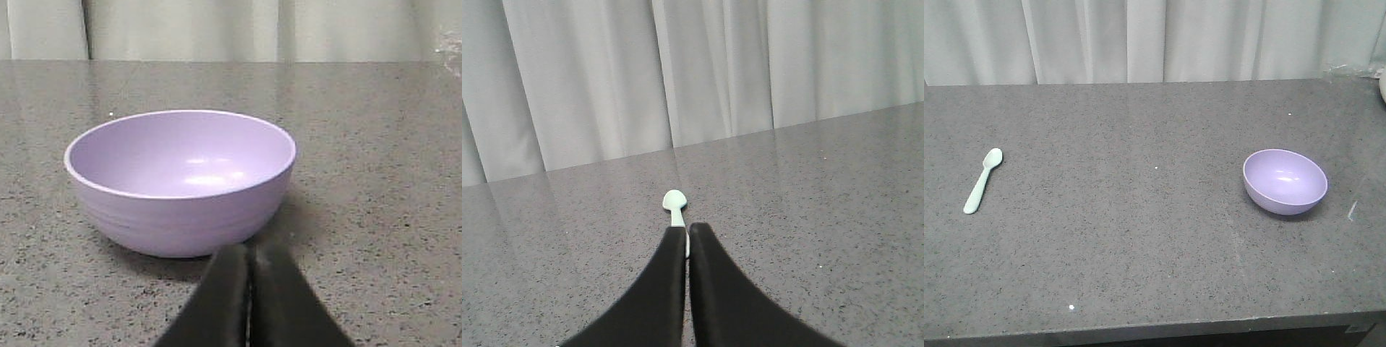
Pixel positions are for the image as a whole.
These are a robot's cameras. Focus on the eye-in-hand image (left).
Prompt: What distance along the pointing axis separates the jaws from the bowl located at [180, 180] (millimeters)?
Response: 285 mm

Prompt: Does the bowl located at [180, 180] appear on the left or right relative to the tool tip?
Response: left

